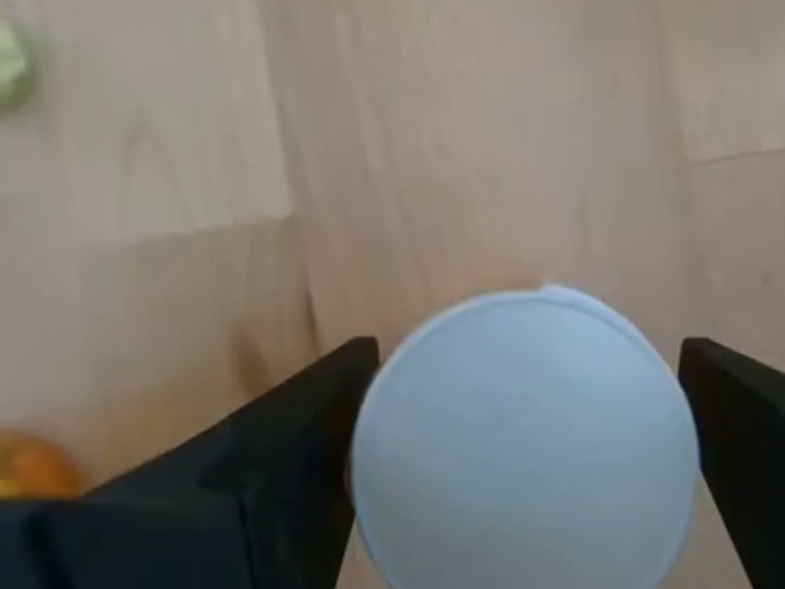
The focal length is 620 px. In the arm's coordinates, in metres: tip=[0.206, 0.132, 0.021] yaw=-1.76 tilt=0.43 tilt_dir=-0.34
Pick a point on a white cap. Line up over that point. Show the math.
White cap: pixel (527, 454)
Spot straight below the gripper: (536, 362)
Error right in the picture: about -0.006 m
Error up in the picture: about -0.008 m
Picture right, in the arm's axes = (cos(yaw), sin(yaw)) = (cos(-1.76), sin(-1.76)) = (-0.188, -0.982)
Picture up, in the arm's axes = (-sin(yaw), cos(yaw)) = (0.982, -0.188)
Move = error right * picture right + error up * picture up = -0.006 * (-0.188, -0.982) + (-0.008) * (0.982, -0.188) = (-0.007, 0.007) m
New position = tip + move = (0.206, 0.132) + (-0.007, 0.007) = (0.199, 0.139) m
Distance to move = sqrt((-0.007)^2 + 0.007^2) = 0.010 m
Already lined up (within 0.02 m)? 0.010 < 0.02, so yes
